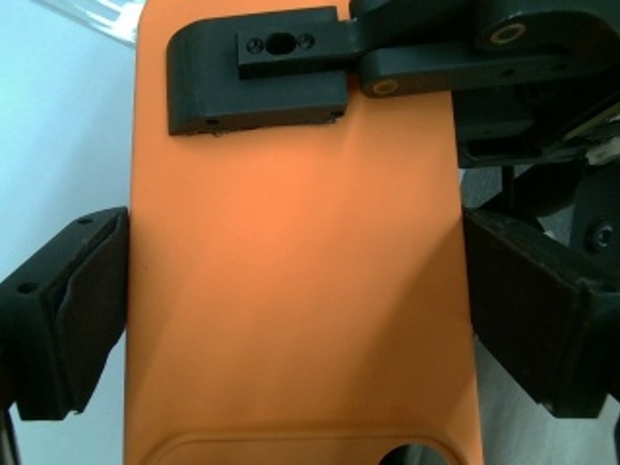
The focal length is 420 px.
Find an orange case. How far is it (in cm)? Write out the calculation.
Position in the image: (299, 330)
Edges: (132, 232), (462, 232)
Apparent span = 462 - 132 = 330 px
Real span ≈ 6.7 cm
Depth = focal length × real span / apparent span = 420 × 6.7 / 330 = 8.5 cm
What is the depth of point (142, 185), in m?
0.087
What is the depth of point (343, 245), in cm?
8.5
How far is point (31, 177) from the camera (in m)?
0.209
